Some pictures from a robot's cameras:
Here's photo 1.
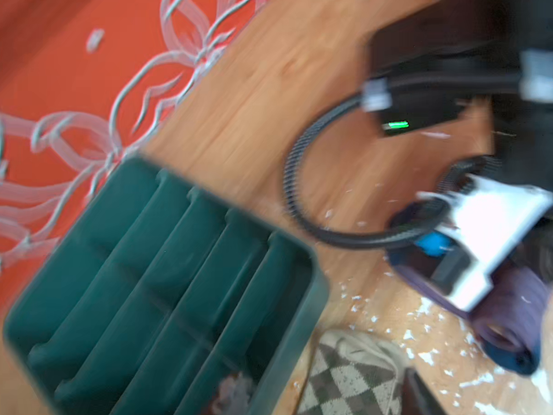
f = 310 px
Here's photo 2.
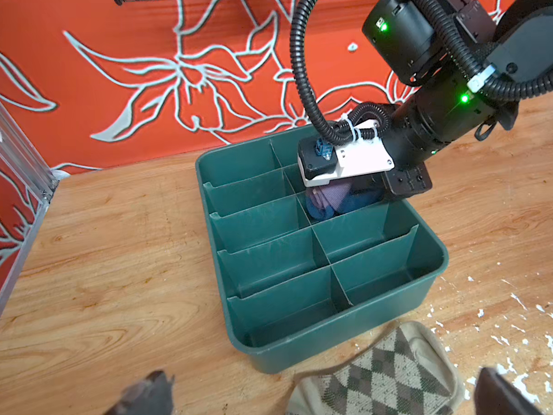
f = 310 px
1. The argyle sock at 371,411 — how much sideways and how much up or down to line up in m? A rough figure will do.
right by 0.05 meters; down by 0.21 meters
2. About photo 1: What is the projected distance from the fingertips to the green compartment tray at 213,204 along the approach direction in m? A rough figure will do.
0.25 meters
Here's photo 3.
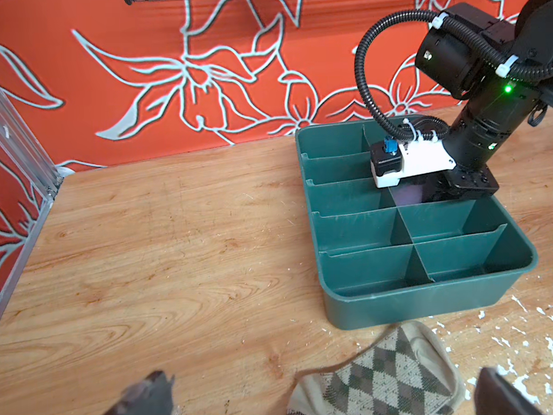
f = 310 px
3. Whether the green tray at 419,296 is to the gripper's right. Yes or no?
yes
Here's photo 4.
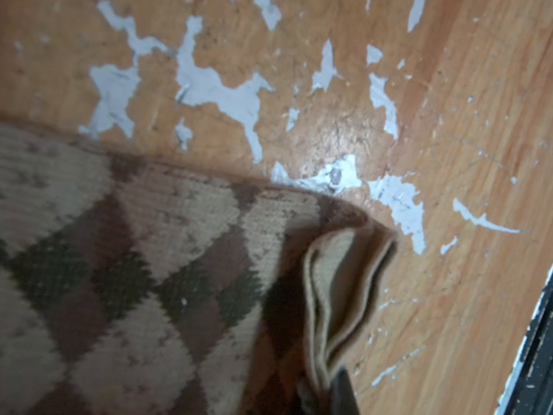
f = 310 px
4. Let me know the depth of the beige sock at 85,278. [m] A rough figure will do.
0.08 meters
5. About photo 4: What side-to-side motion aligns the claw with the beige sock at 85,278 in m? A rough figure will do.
left by 0.06 meters
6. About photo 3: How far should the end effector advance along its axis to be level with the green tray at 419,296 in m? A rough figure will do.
0.19 meters
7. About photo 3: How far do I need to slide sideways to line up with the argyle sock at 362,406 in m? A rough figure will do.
right by 0.05 meters
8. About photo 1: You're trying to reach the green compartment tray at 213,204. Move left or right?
left
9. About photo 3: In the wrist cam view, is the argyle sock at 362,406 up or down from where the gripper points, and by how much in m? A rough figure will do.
down by 0.21 meters
